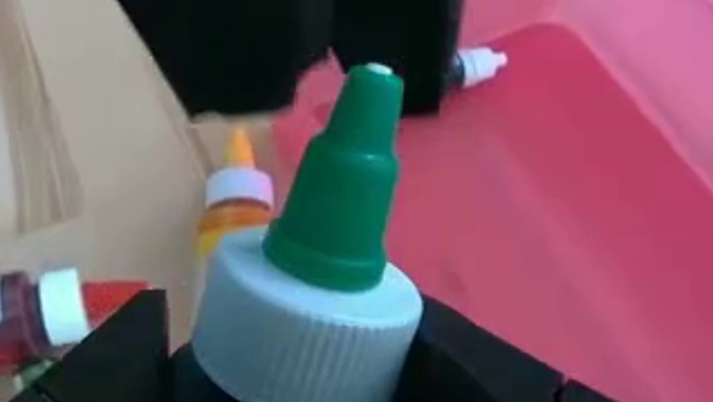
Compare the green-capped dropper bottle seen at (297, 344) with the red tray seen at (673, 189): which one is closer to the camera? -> the green-capped dropper bottle
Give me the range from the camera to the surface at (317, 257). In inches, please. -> 3.4 inches
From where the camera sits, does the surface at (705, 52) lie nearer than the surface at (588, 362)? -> nope
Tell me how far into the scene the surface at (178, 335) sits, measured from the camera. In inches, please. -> 11.1 inches
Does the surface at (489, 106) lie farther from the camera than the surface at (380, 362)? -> yep
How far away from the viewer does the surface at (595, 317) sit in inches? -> 12.5 inches
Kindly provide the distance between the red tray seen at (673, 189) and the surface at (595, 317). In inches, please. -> 3.0 inches
